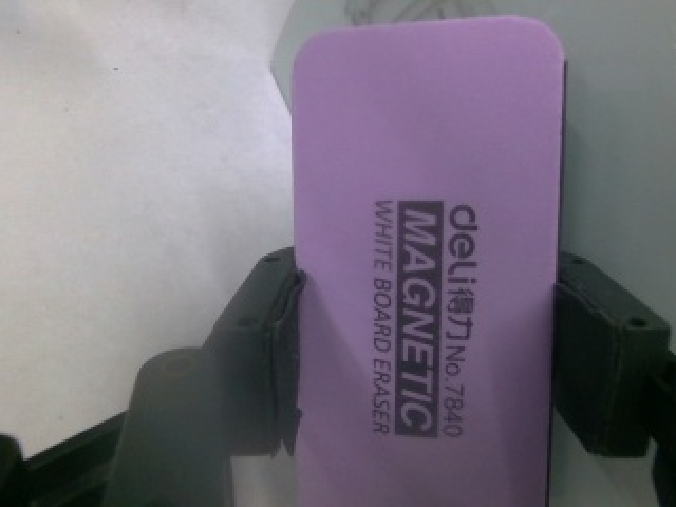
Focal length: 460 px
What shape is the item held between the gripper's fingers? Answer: Rectangle with rounded corners
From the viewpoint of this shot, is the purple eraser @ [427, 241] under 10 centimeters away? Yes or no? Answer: Yes.
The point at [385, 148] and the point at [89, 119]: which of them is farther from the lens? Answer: The point at [89, 119] is deeper.
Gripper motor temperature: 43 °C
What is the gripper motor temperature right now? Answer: The gripper motor temperature is 43 °C.
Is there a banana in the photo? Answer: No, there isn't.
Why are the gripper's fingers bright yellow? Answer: The gripper's fingers are not bright yellow; they are black or dark grey.
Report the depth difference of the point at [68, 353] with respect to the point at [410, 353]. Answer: Roughly 4.7 centimeters farther from the camera.
